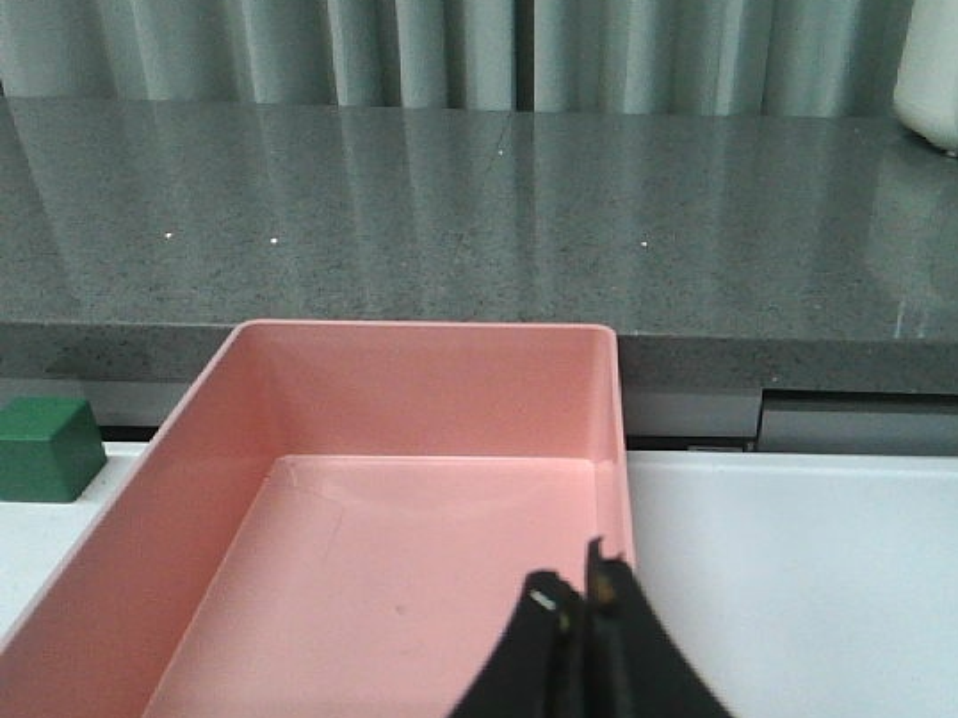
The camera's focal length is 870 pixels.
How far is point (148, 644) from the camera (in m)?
0.427
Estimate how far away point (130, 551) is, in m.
0.412
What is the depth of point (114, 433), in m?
0.627
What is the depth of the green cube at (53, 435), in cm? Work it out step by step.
Real size ≈ 6.7 cm
Edges: (53, 398), (53, 501)
Size in pixels = 501 - 398 = 103 px
Distance = focal length * real size / size in pixels = 870 * 6.7 / 103 = 56.6 cm
